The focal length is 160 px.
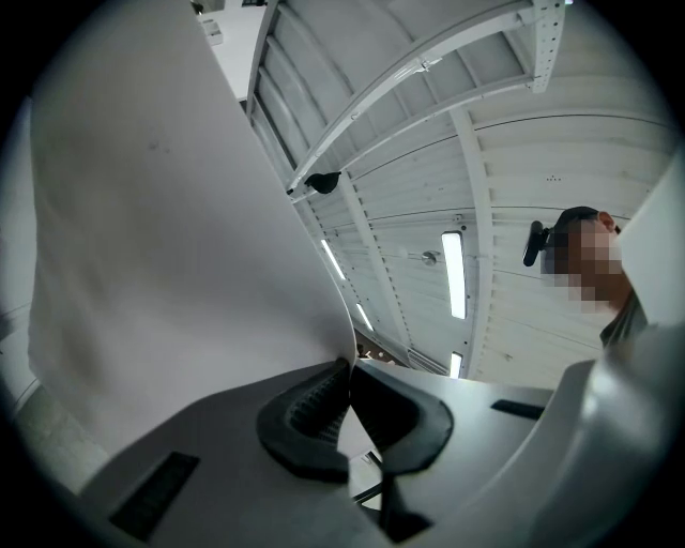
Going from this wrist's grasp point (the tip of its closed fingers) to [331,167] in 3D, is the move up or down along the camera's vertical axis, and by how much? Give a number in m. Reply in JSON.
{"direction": "up", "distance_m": 0.809}

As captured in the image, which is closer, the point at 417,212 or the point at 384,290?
the point at 417,212

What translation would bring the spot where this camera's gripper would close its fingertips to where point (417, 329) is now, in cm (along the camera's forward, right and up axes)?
(281.7, 143.3, -98.5)

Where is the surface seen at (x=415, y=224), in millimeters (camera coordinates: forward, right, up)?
(1792, 854, 624)

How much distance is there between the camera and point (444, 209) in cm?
139.7

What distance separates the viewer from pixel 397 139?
125.5 centimetres

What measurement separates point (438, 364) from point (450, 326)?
1.372 meters

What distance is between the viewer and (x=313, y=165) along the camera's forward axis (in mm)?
1039

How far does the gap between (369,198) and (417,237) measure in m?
0.819

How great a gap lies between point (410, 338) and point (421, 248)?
7.013 feet

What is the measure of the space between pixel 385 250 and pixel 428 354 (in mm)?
2588

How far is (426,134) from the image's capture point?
103.6 cm

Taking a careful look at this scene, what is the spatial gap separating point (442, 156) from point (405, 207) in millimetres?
714

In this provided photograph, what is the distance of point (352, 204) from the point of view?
2201 millimetres

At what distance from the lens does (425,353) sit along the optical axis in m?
3.196

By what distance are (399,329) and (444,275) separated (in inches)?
62.79

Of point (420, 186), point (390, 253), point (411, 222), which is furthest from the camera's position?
point (390, 253)

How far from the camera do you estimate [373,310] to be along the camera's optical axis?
10.866 feet

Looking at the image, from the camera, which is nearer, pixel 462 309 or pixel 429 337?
pixel 462 309

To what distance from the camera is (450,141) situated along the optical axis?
95.1 cm

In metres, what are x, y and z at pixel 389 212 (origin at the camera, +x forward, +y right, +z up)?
(1.972, 0.578, 0.829)

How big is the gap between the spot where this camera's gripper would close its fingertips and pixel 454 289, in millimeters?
1769

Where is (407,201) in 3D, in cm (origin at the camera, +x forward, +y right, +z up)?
(167.5, 71.4, 85.0)

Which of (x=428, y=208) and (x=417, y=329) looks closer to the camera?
(x=428, y=208)

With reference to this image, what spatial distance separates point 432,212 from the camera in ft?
5.004

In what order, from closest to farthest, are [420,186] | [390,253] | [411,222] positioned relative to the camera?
1. [420,186]
2. [411,222]
3. [390,253]
